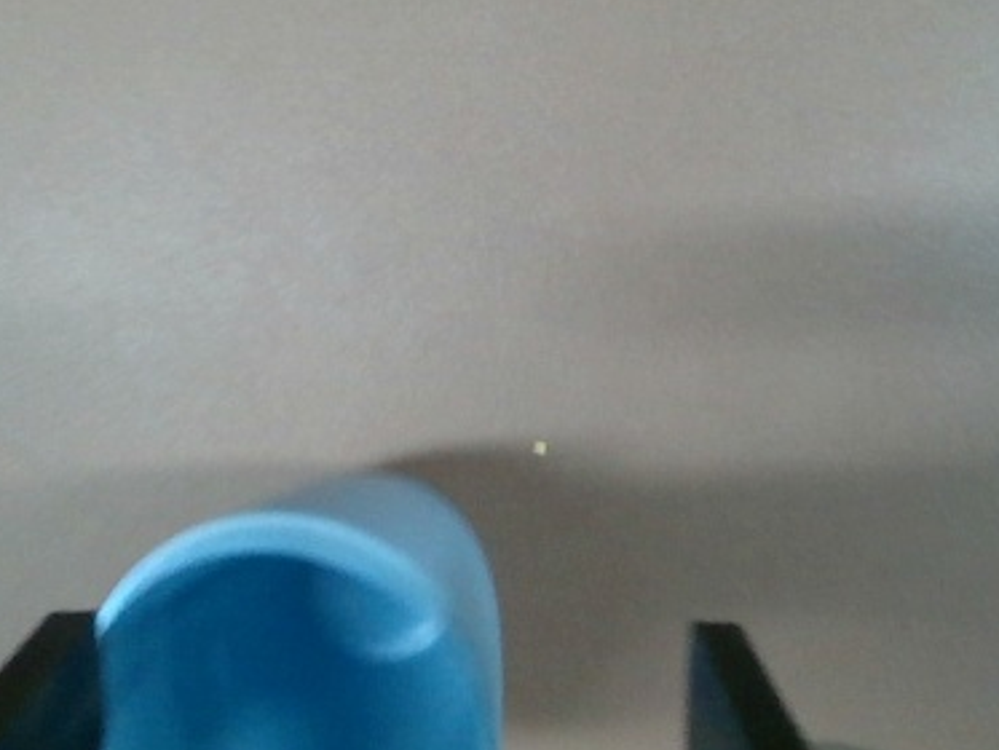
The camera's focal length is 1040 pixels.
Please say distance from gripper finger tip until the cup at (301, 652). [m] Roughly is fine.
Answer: 0.12
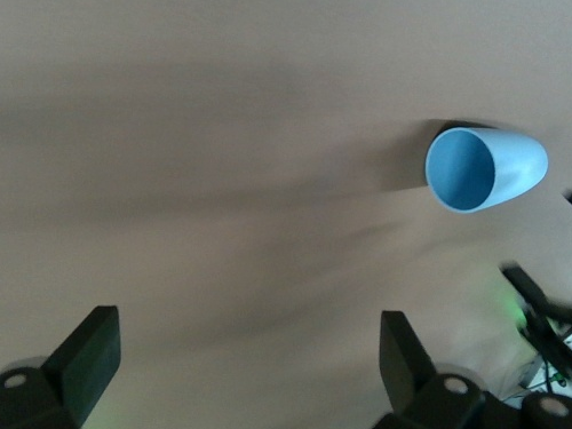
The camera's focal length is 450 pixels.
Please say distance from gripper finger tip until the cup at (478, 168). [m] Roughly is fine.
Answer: 0.37
